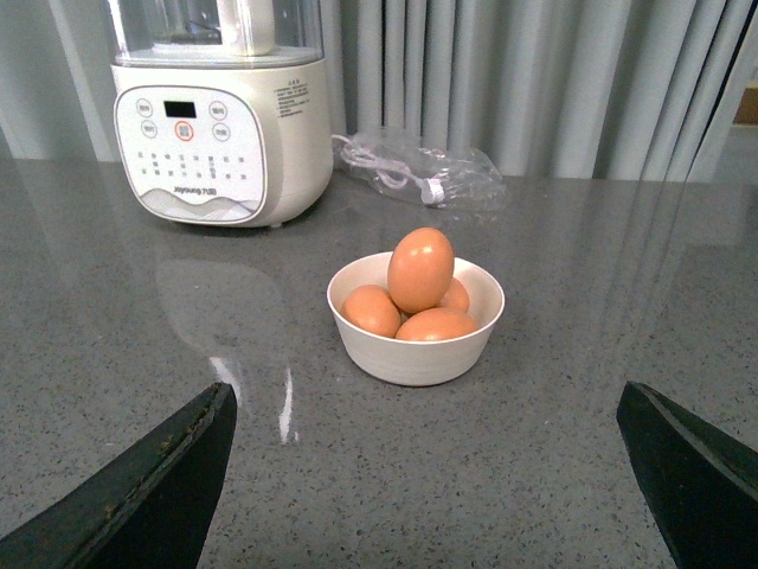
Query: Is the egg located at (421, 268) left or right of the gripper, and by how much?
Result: Right by 1.7 cm.
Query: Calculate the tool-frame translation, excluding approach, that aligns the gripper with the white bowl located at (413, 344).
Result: Right by 1.1 cm, then down by 9.3 cm.
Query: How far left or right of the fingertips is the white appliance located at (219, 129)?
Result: Left by 15.8 cm.
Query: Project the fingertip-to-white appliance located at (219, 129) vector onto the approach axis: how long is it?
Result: 37.3 cm.
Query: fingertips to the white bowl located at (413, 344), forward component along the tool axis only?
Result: 14.5 cm.
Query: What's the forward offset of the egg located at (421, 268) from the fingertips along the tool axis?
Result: 19.2 cm.
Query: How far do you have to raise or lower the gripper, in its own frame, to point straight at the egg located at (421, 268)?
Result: Down by 6.9 cm.
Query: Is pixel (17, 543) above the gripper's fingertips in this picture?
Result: No.
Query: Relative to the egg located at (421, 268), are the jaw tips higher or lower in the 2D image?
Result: Lower.
